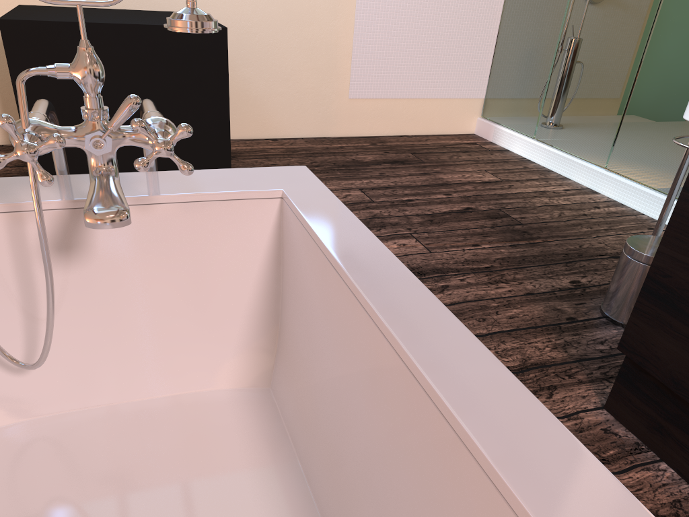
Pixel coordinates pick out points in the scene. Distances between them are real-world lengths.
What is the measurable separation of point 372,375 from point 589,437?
1043 millimetres

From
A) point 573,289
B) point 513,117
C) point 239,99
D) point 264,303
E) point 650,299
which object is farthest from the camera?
point 513,117

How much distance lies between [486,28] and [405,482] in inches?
162

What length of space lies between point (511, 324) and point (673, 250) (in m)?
0.74

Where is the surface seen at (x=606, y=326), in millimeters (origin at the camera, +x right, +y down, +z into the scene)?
(903, 151, 2055)

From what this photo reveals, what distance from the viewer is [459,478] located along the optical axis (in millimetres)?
562

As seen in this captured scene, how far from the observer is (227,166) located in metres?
2.88

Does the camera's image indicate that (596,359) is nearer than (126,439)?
No

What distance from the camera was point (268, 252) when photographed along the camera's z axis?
1.12m

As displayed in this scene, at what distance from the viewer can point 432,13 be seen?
3987mm

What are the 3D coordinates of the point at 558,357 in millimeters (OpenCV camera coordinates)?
(671, 234, 1866)

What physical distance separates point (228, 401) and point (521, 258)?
68.1 inches

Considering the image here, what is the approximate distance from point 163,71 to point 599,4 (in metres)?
2.41

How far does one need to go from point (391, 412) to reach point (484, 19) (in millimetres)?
4057

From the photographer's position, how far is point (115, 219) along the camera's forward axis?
2.36 feet

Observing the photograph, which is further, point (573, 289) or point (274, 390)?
point (573, 289)

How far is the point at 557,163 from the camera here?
3.71 m

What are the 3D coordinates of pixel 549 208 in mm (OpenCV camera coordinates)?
(1070, -386, 3113)

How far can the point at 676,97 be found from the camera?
2.91 meters

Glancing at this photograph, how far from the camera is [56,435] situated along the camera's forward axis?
40.1 inches

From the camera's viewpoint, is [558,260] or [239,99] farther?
[239,99]

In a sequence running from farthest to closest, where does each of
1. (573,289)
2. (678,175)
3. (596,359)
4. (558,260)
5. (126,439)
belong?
(558,260) > (573,289) > (678,175) > (596,359) > (126,439)

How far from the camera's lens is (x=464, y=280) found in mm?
2298
